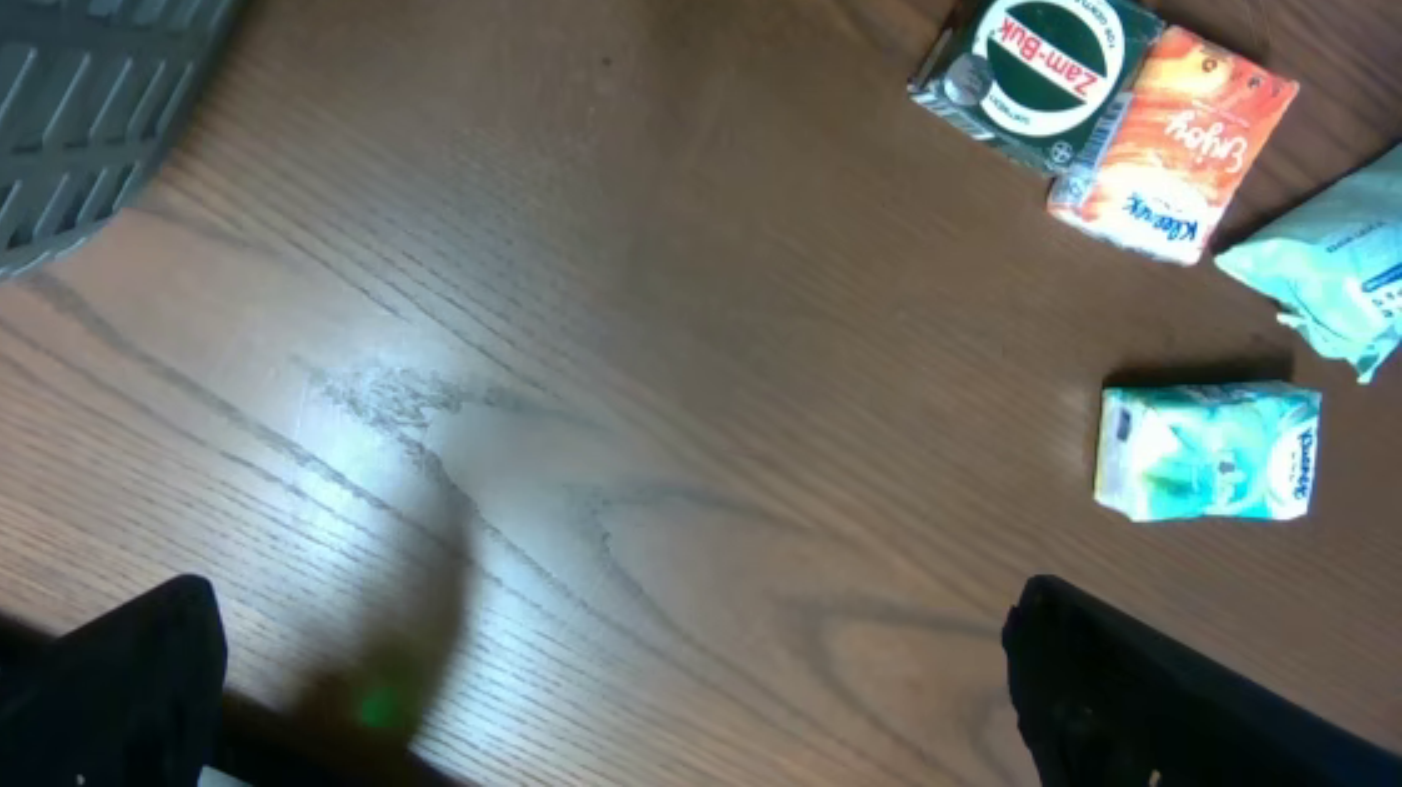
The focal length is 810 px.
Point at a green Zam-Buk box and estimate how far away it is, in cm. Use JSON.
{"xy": [1043, 41], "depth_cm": 28.7}
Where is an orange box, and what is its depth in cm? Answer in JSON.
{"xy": [1143, 191], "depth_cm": 29.5}
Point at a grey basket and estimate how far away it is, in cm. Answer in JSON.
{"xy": [21, 8], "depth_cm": 16.6}
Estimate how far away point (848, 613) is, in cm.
36.2
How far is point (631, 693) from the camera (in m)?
0.368
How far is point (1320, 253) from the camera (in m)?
0.303
